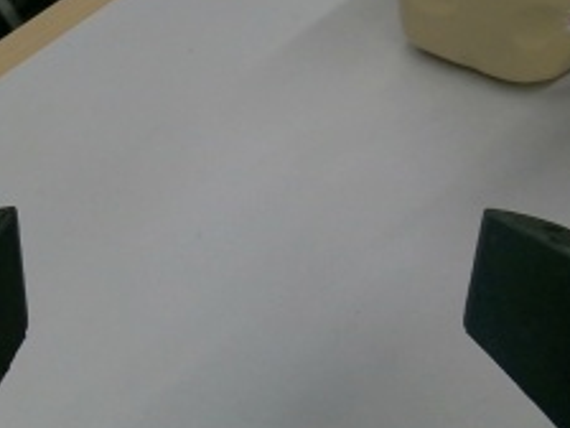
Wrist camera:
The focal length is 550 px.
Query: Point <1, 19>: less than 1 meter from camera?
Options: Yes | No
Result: No
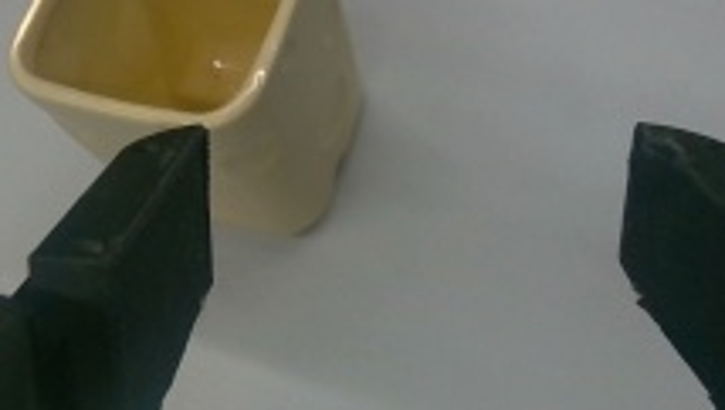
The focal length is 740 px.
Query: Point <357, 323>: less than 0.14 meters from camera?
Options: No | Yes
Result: No
